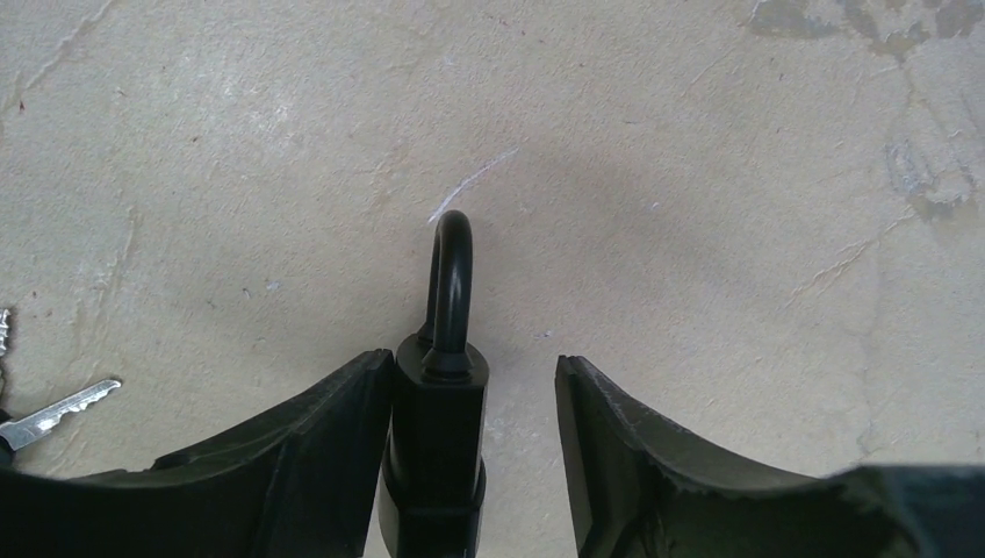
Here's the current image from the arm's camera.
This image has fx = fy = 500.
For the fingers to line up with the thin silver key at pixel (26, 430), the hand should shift 13 centimetres to the left.
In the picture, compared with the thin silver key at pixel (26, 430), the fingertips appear higher.
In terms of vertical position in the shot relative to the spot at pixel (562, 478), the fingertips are further up.
